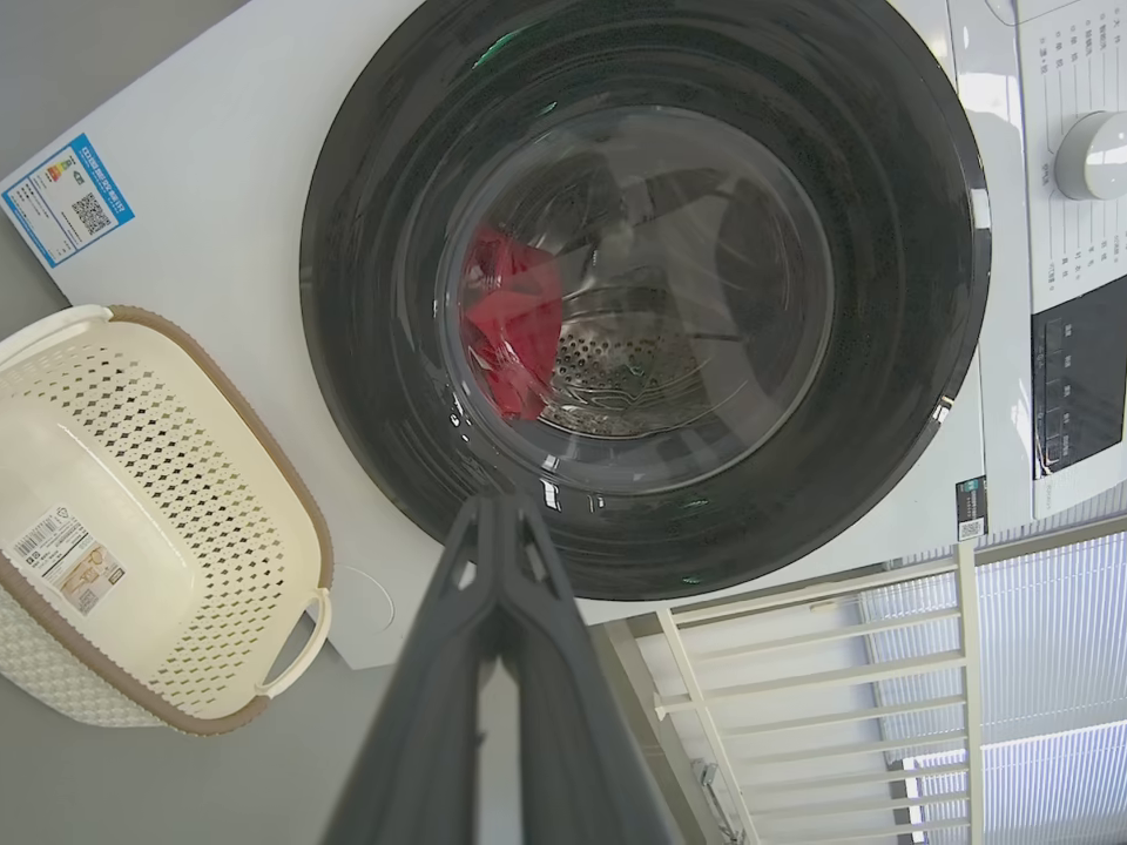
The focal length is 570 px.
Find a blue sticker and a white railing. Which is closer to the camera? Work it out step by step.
Blue sticker: at (69, 203), depth: about 40.9 cm
White railing: at (727, 702), depth: about 140.6 cm
Compare the depths: 40.9 < 140.6
Answer: blue sticker
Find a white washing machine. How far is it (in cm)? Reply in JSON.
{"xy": [680, 265], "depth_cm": 43.1}
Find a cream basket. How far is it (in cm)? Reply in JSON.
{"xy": [95, 529], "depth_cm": 43.5}
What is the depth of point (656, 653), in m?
1.357
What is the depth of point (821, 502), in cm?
42.1
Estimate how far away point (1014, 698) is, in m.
1.428
